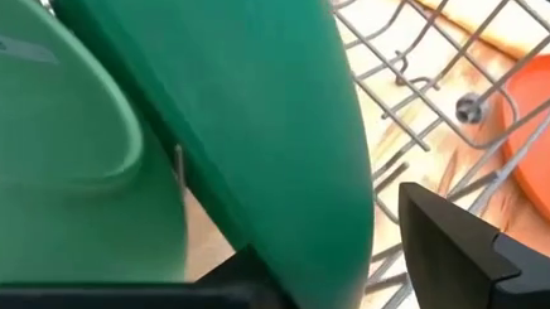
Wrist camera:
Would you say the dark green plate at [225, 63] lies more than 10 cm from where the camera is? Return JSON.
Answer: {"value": false}
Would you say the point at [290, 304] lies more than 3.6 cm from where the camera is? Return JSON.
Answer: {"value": true}
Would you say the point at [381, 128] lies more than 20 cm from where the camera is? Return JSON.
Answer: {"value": true}
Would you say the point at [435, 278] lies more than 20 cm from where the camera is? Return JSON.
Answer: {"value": false}
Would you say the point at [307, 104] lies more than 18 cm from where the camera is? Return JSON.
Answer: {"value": false}
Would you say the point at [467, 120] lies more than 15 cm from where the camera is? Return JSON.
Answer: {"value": true}
